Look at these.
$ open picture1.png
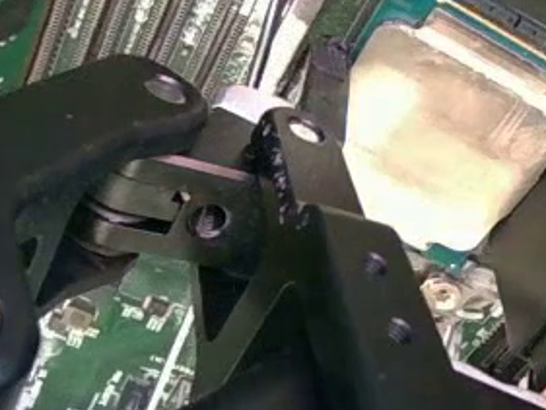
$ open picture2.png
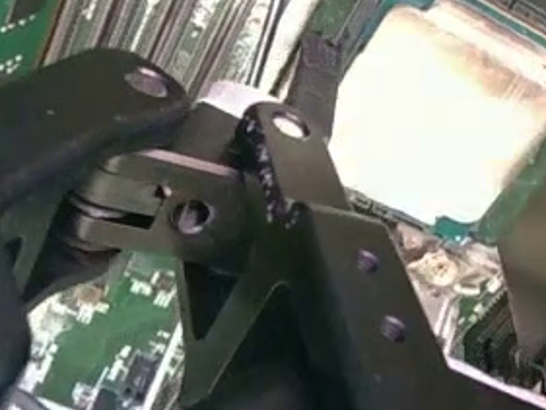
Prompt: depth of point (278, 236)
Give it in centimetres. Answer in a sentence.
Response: It's roughly 9.5 cm from the lens.

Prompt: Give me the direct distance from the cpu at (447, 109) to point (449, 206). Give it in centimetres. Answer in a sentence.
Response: I'd say 2.5 cm.

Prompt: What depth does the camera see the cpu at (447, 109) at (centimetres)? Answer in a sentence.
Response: That's 15.5 cm.

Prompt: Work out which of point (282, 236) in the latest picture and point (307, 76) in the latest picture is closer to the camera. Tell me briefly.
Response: Going with point (282, 236) in the latest picture.

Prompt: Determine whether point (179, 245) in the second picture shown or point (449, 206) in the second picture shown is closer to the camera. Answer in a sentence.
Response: Point (179, 245) in the second picture shown is closest.

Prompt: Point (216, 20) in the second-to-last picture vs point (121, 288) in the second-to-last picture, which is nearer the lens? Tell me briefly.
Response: Point (216, 20) in the second-to-last picture, I think.

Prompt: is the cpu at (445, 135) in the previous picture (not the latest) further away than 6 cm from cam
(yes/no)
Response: yes

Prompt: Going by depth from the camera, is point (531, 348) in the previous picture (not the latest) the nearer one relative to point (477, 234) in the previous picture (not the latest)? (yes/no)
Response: yes

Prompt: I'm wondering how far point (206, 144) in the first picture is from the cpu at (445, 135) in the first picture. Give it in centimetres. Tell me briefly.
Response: About 5.1 cm, straight-line.

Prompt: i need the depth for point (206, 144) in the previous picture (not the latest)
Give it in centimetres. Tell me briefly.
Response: Roughly 11.3 cm from the viewpoint.

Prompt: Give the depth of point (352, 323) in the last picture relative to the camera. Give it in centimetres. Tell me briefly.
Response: Looks like 7.6 cm.

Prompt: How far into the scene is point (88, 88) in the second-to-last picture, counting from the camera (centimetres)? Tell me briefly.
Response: Somewhere near 10.1 cm.

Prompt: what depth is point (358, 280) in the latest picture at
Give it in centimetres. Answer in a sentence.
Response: It's roughly 8.2 cm from the lens.

